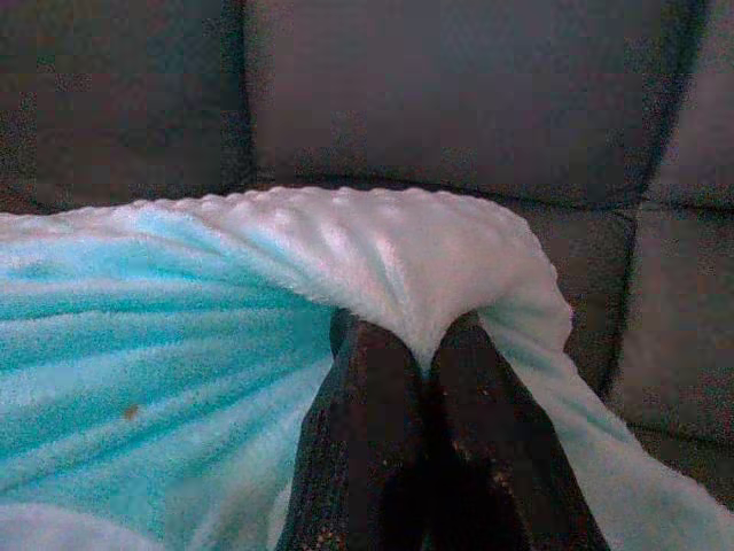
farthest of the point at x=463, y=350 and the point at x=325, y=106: The point at x=325, y=106.
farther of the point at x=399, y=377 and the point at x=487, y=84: The point at x=487, y=84.
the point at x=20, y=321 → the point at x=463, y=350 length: 3.4 inches.
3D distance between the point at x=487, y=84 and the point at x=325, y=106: 7.1 inches.
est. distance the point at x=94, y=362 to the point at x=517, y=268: 3.7 inches.
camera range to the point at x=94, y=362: 3.6 inches.
